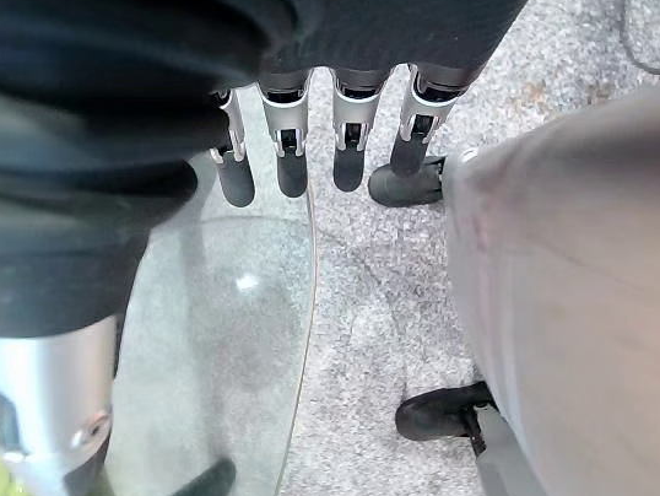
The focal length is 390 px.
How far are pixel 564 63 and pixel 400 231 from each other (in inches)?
12.68

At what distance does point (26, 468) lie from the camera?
2.27 inches

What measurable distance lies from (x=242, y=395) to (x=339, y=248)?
0.334 meters

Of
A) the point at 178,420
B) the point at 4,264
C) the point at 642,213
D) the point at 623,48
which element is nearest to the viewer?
the point at 4,264

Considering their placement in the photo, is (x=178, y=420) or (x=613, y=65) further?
(x=178, y=420)

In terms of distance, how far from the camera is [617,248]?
0.134 metres

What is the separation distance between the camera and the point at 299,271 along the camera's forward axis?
2.204 feet

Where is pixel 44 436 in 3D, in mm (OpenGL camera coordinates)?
(-44, -29, -56)

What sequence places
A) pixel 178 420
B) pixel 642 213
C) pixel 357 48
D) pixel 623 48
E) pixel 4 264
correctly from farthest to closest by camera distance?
pixel 178 420, pixel 623 48, pixel 642 213, pixel 357 48, pixel 4 264

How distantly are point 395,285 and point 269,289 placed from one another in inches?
8.66

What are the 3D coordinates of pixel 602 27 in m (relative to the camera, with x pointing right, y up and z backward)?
(0.376, 0.302, -0.578)

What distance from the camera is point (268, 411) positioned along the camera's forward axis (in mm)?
702

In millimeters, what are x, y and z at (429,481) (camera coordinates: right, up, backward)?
(174, -408, -663)

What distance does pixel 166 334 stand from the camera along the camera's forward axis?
0.726 metres

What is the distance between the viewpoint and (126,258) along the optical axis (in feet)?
0.182

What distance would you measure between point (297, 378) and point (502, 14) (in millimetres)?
683

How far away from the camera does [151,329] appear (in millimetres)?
731

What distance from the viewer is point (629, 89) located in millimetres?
576

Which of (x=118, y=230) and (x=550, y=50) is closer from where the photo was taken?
(x=118, y=230)

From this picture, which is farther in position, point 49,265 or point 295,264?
point 295,264

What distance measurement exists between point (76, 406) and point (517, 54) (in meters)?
0.689

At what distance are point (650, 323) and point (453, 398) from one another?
0.514m

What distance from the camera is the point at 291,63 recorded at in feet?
0.246
